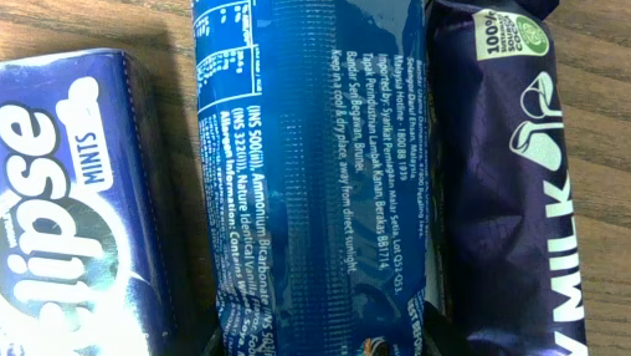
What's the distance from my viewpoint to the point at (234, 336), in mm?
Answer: about 71 millimetres
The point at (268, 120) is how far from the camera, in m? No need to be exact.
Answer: about 0.07 metres
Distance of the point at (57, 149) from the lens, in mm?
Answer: about 82 millimetres
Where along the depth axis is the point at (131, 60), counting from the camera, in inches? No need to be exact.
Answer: about 4 inches
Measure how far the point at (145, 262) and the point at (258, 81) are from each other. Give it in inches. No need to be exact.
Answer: about 2 inches
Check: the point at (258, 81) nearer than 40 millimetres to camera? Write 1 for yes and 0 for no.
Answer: 0
